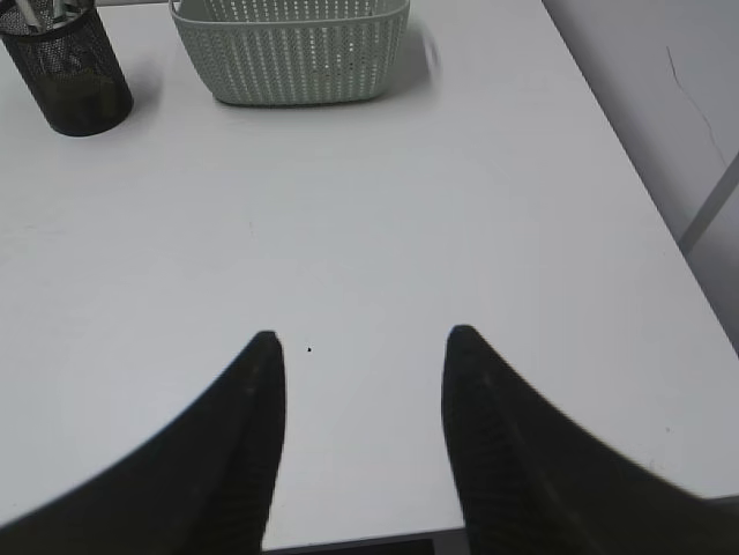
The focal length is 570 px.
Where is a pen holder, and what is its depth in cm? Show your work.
Location: (71, 80)
Opposite edges: (22, 78), (110, 43)
Apparent size = √((110 - 22)² + (78 - 43)²) = 95 px
Physical size ≈ 7.4 cm
Depth = focal length × physical size / apparent size = 570 × 7.4 / 95 = 44.4 cm
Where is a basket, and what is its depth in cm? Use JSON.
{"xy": [290, 52], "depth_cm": 46.1}
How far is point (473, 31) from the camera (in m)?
0.59
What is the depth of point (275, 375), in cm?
10.5
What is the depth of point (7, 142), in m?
0.49
